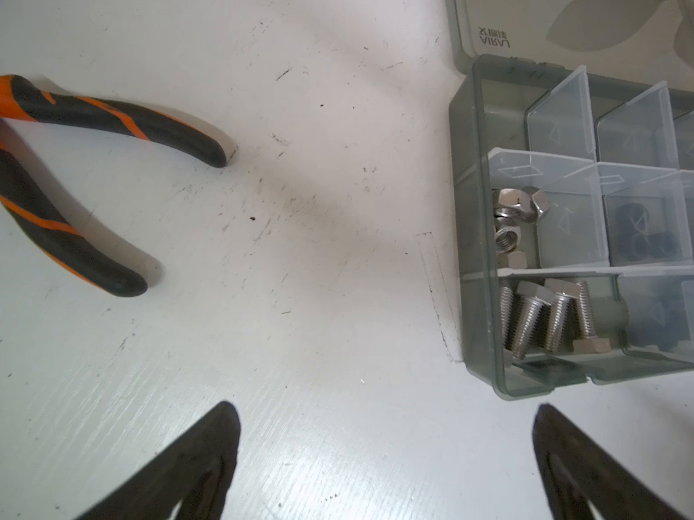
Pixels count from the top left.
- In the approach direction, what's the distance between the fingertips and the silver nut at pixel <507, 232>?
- Roughly 13.3cm.
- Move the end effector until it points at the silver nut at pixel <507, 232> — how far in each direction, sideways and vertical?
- Shift 8.6cm right and 0.4cm up.
